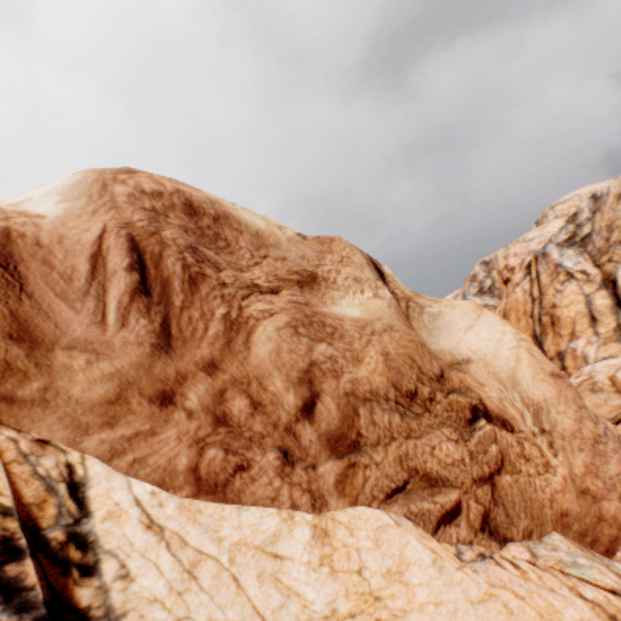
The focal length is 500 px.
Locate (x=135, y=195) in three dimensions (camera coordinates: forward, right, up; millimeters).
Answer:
(10379, -3505, 2294)

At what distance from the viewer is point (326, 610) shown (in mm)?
6611

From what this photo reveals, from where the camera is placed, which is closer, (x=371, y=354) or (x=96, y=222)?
(x=96, y=222)

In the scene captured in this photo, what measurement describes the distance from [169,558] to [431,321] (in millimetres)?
9100

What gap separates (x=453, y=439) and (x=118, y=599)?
6.62 meters

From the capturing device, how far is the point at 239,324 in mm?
9198

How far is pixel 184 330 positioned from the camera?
28.8ft

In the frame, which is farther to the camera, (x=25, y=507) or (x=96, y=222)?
(x=96, y=222)

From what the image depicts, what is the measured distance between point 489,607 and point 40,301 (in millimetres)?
8109

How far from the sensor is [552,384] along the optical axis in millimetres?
12698

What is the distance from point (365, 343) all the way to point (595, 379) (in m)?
12.9

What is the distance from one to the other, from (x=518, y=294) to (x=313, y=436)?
105 ft

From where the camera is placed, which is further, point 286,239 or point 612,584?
point 286,239

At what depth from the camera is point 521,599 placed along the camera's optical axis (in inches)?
273

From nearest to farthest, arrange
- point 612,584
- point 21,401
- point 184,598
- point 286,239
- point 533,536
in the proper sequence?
1. point 184,598
2. point 21,401
3. point 612,584
4. point 533,536
5. point 286,239

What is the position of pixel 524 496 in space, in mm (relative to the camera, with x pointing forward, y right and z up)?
(10226, 4478, -3892)

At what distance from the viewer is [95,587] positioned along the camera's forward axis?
580 centimetres

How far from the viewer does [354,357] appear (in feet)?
32.8

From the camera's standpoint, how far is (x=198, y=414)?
315 inches

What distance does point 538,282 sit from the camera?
33.6 meters

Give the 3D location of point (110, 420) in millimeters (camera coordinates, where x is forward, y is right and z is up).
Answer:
(7660, -3008, -1677)

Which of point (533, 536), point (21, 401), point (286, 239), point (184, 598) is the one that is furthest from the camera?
point (286, 239)

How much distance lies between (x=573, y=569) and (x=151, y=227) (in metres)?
10.1
